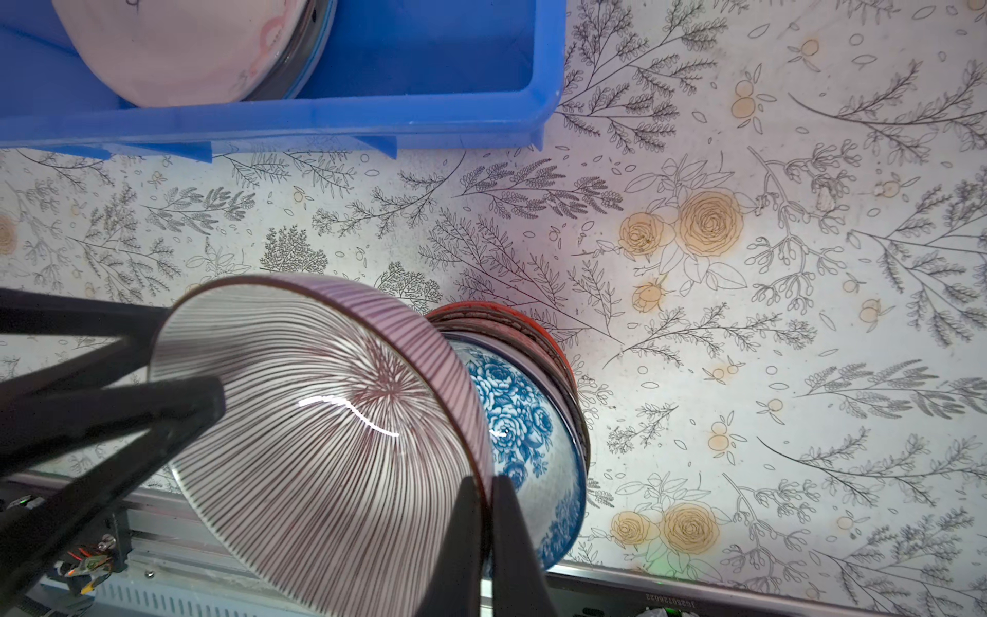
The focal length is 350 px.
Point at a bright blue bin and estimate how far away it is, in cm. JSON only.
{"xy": [433, 73], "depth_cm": 23.0}
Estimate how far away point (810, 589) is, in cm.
24.3
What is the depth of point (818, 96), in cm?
20.2
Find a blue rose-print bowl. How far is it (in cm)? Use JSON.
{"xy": [536, 451], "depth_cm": 19.0}
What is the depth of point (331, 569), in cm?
12.7
